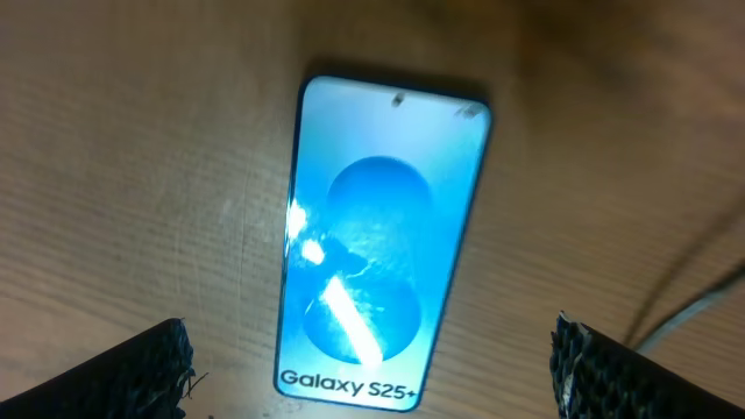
1. To center the phone at x=391, y=140 on the gripper's axis, what sideways and vertical motion is required? Answer in cm. Reply in plain English.
Approximately 1 centimetre right and 3 centimetres up.
2. How much reach is still needed along the approach axis to get level with the phone at x=391, y=140? Answer in cm. Reply in plain English.
The phone at x=391, y=140: 7 centimetres.
